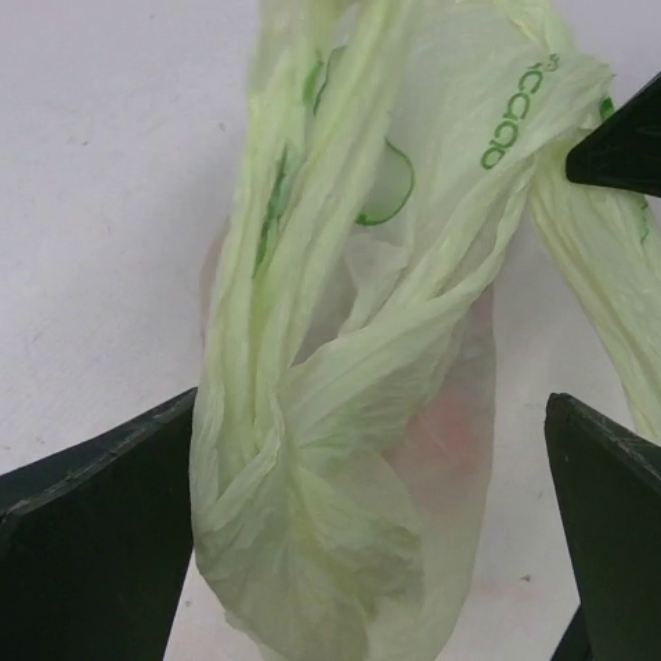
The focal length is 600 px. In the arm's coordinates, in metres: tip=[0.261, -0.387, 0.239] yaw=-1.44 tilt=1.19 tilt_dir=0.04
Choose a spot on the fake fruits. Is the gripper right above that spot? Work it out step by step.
Fake fruits: at (445, 426)
Going straight down, the gripper lands at: (369, 414)
Error right in the picture ≈ 0.080 m
Error up in the picture ≈ 0.028 m
Picture right, in the arm's axes = (cos(yaw), sin(yaw)) = (cos(-1.44), sin(-1.44)) = (0.130, -0.991)
Picture up, in the arm's axes = (-sin(yaw), cos(yaw)) = (0.991, 0.130)
Move = error right × picture right + error up × picture up = 0.080 × (0.130, -0.991) + 0.028 × (0.991, 0.130) = (0.038, -0.076) m
Goal = tip + move = (0.261, -0.387) + (0.038, -0.076) = (0.299, -0.463) m
Length of the move = √(0.038² + (-0.076)²) = 0.085 m
Lined up (within 0.02 m)? 0.085 ≥ 0.02, so no
